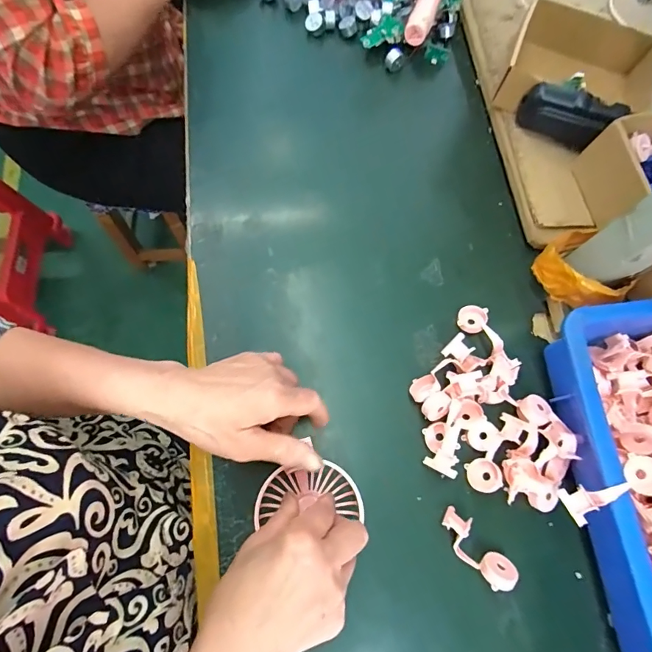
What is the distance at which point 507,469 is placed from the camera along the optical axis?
368 mm

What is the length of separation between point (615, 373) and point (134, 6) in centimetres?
69.3

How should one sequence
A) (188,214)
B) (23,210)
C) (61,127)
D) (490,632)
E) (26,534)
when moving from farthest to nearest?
(23,210) → (61,127) → (188,214) → (490,632) → (26,534)

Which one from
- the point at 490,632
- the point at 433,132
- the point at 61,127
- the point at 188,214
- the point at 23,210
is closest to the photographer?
the point at 490,632

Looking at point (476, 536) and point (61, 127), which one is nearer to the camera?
point (476, 536)

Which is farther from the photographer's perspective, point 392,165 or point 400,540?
point 392,165

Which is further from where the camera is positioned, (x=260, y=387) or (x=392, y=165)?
(x=392, y=165)

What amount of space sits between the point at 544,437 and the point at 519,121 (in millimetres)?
357

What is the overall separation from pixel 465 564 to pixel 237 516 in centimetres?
20.3

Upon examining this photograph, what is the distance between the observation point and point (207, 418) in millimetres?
308

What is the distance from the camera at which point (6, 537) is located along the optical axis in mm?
211

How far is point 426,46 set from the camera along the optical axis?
0.542 meters

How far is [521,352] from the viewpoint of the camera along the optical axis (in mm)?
429

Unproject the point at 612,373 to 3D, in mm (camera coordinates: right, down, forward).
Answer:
(262, 43, 378)

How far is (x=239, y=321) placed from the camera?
435mm

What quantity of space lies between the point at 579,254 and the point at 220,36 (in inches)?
20.34

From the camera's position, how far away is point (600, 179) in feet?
1.471

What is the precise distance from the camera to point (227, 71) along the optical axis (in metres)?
0.529

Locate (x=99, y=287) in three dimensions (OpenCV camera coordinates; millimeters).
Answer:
(-646, -110, 1181)

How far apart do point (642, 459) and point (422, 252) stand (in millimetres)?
272

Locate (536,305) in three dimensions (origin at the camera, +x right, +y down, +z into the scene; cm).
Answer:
(22.5, -2.2, 44.2)

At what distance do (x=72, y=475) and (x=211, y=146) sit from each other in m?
0.393

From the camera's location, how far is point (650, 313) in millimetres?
374
